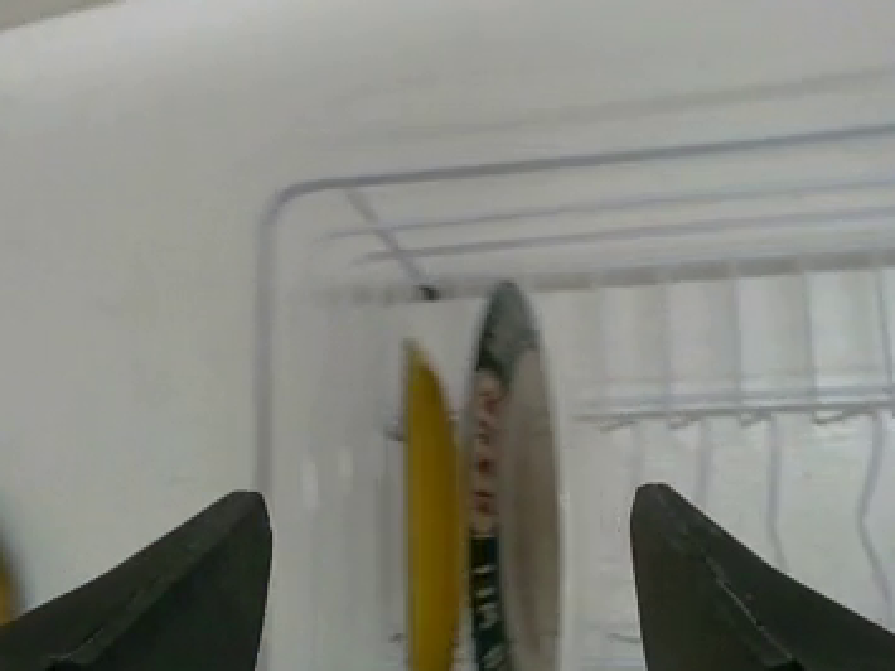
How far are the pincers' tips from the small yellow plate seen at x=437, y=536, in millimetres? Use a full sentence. The distance from the fingertips to the small yellow plate seen at x=437, y=536 is 181 millimeters.
